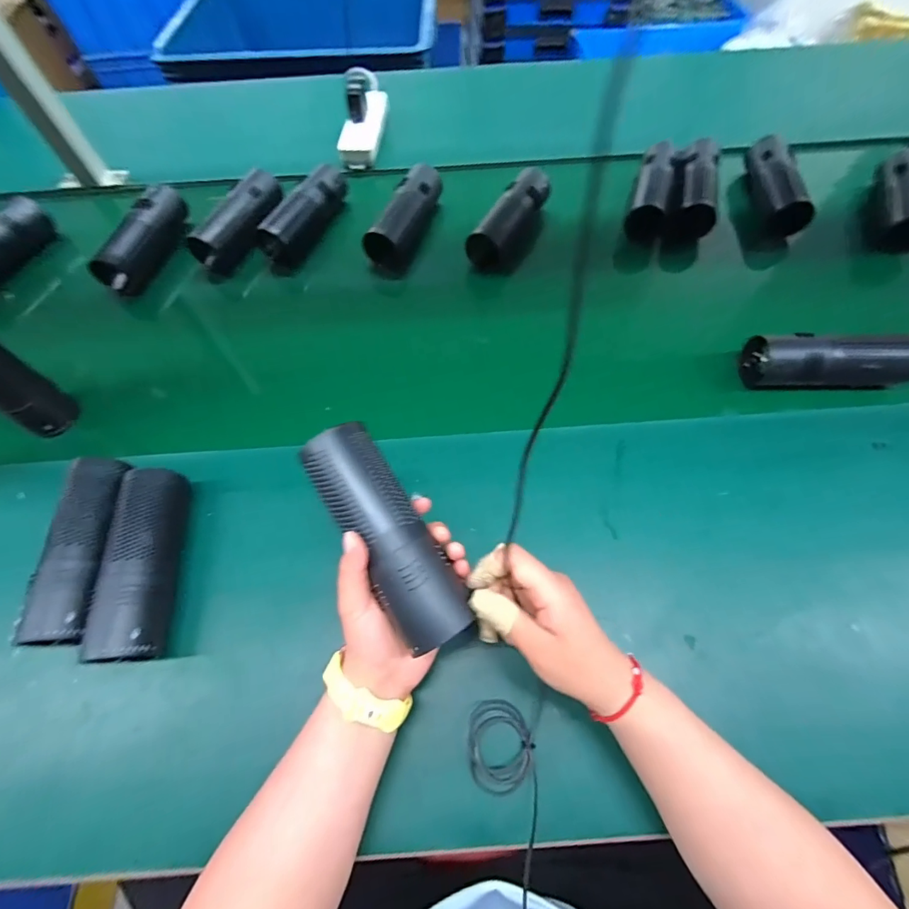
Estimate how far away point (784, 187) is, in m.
0.633
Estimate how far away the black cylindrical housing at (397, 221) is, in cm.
63.2
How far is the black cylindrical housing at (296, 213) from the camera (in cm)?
64.3
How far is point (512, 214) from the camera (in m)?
0.597
